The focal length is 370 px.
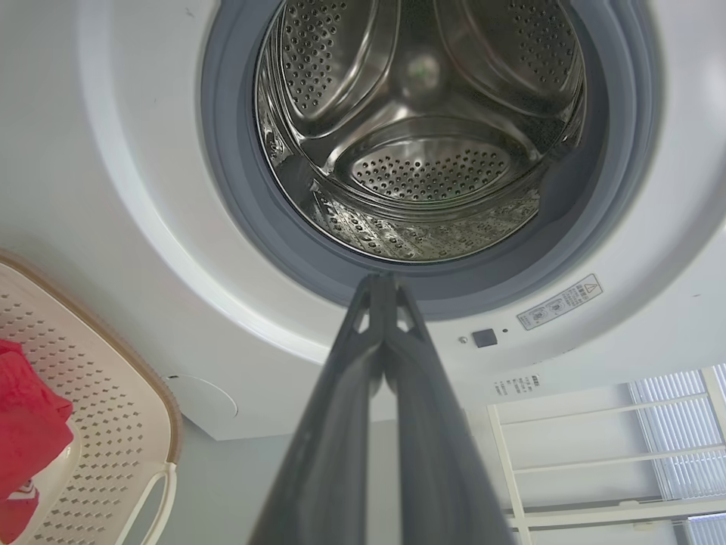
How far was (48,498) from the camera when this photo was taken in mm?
407

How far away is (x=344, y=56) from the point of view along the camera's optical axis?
60.3 cm

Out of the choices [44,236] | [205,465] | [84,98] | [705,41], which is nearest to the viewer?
[705,41]

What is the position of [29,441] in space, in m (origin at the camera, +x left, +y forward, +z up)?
(0.286, 0.328, -0.145)

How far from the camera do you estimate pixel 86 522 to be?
0.379 m

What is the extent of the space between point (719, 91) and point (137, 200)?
0.460 metres

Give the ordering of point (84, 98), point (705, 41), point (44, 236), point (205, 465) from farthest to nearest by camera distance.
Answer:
point (205, 465) → point (44, 236) → point (84, 98) → point (705, 41)

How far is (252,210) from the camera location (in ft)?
1.138

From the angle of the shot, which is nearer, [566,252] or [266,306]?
[566,252]

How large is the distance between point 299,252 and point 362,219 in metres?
0.361

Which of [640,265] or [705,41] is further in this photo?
[640,265]

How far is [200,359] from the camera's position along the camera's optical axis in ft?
1.514

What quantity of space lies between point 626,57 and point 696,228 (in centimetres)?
15.0

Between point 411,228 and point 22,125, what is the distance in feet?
1.844

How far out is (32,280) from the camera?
0.346m

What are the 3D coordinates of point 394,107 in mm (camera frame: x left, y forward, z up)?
(-53, 635, 287)

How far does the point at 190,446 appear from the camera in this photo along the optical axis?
1.934 feet

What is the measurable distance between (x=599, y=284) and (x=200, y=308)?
39.7cm

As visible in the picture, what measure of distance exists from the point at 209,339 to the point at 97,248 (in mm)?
143

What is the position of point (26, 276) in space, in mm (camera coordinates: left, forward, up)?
(301, 342, -4)

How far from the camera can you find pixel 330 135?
0.681 metres

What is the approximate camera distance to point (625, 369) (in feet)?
1.190

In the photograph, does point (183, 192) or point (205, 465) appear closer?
point (183, 192)
